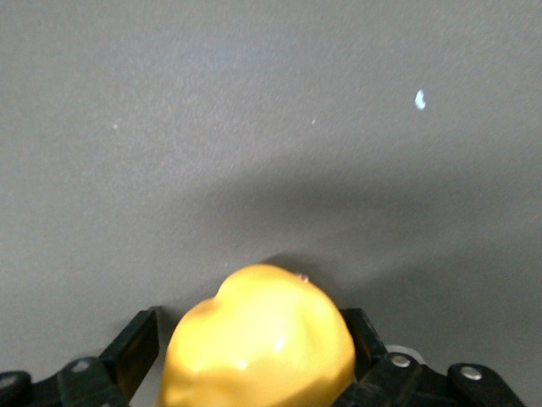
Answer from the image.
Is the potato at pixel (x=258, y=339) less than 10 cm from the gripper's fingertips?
yes
